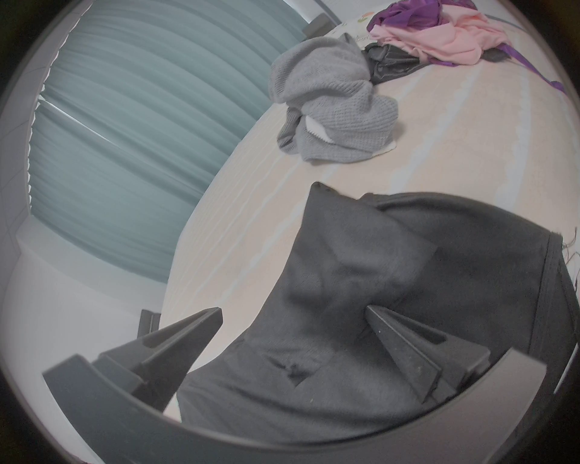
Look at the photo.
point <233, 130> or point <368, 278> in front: point <368, 278>
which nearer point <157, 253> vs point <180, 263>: point <180, 263>
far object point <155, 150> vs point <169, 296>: point <155, 150>
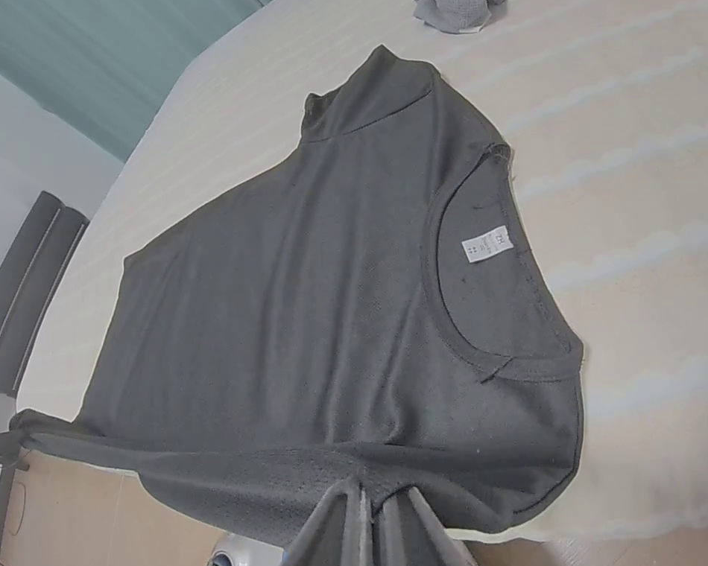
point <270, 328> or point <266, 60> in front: point <270, 328>
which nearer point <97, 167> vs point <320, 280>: point <320, 280>
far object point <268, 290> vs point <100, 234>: point <100, 234>
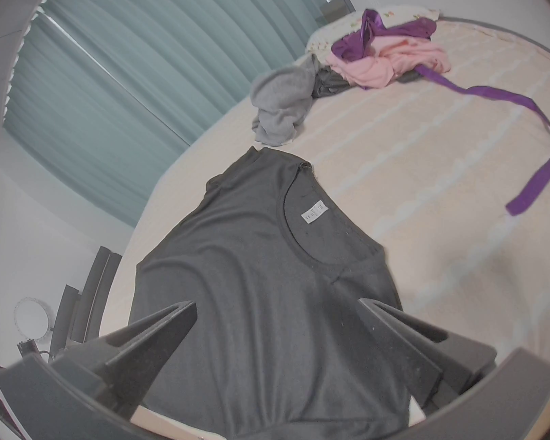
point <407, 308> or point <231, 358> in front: point <407, 308>
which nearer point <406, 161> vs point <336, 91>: point <406, 161>
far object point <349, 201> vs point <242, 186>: point <242, 186>
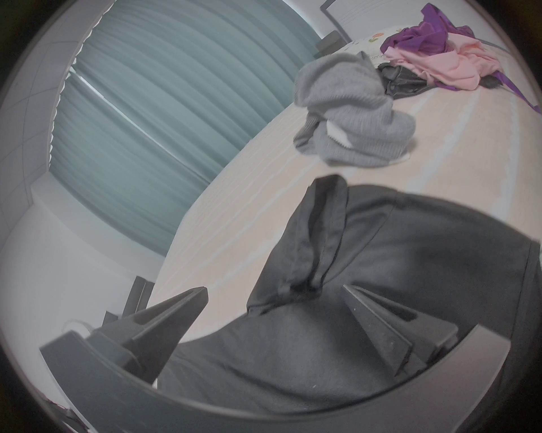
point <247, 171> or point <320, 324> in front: point <320, 324>
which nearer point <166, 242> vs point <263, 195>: point <263, 195>
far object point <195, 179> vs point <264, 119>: point <195, 179>
